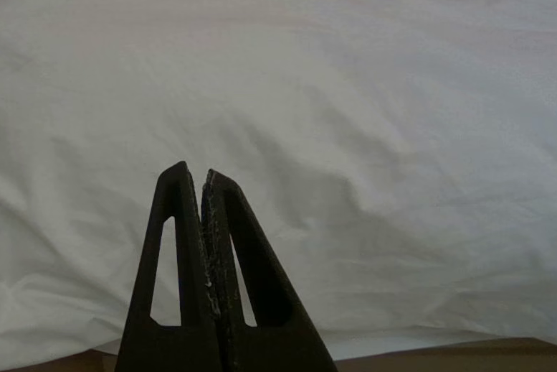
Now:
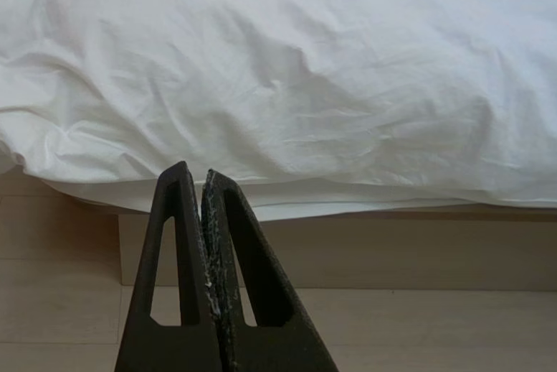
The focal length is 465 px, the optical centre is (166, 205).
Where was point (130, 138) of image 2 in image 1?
[102, 297]
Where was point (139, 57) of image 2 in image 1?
[111, 194]
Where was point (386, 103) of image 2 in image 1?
[470, 253]
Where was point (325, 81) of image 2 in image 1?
[383, 223]
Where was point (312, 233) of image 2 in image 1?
hidden
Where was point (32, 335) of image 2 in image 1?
out of view
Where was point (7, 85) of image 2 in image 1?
out of view
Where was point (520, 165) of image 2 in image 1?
out of view
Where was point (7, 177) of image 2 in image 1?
out of view
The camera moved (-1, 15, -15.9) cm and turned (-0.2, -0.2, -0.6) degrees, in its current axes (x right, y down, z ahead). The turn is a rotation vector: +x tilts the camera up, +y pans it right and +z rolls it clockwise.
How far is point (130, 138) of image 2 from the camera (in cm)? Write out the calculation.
Match in image 1: (102, 297)
Lens distortion: small
Corrected for the turn = (102, 297) rotated by (0.2, 0.2, 0.6) degrees = (103, 295)
Parallax in y = 295 - 138 = 157 px
Pixels from centre = 295 - 205 = 90 px
Depth = (focal length * move down - pixels from centre * move ahead) / parallax = (465 * 15 - 90 * (-15.9)) / 157 = (6975 - (-1431)) / 157 = 8406 / 157 = 53.5 cm
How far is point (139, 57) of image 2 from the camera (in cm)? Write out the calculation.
Match in image 1: (111, 194)
Lens distortion: small
Corrected for the turn = (111, 194) rotated by (0.2, 0.2, 0.6) degrees = (113, 192)
Parallax in y = 192 - 57 = 135 px
Pixels from centre = 192 - 205 = -13 px
Depth = (focal length * move down - pixels from centre * move ahead) / parallax = (465 * 15 - (-13) * (-15.9)) / 135 = (6975 - 206.7) / 135 = 6768.3 / 135 = 50.1 cm
